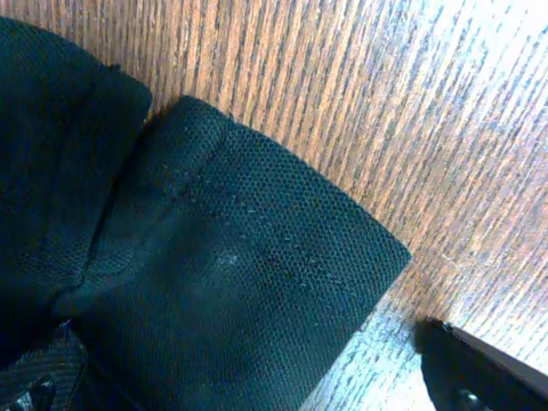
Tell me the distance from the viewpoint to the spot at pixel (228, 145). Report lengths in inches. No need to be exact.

Depth: 3 inches.

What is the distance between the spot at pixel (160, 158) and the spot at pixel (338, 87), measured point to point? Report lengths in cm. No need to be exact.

I'd say 4 centimeters.

